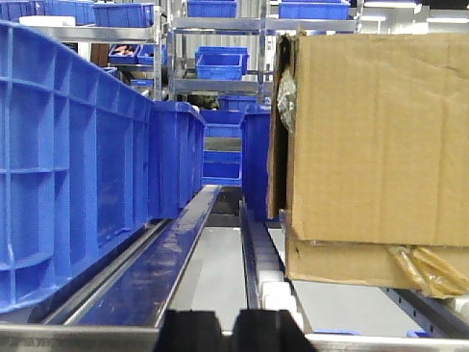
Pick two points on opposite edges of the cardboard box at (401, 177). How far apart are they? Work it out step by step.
Actual size ≈ 19.1 cm
Edges: (401, 36), (401, 288)
Apparent size = 288 - 36 = 252 px
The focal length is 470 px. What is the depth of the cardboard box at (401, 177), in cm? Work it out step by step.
Depth = focal length × actual size / apparent size = 470 × 19.1 / 252 = 35.6 cm
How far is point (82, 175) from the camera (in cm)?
36.9
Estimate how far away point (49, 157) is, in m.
0.301
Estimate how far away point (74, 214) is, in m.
0.356
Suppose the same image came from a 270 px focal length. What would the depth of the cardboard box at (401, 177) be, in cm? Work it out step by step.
Depth = focal length × actual size / apparent size = 270 × 19.1 / 252 = 20.5 cm
